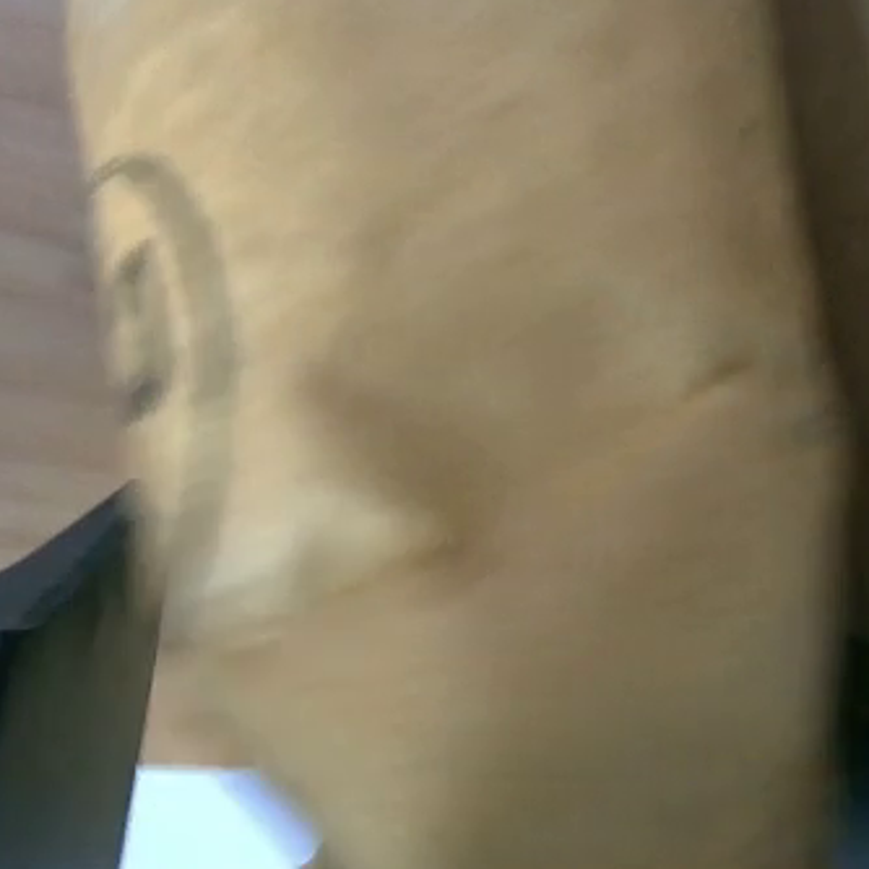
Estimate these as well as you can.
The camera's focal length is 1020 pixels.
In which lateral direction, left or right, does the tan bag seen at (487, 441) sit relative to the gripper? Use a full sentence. From the hand's current position, the tan bag seen at (487, 441) is to the right.
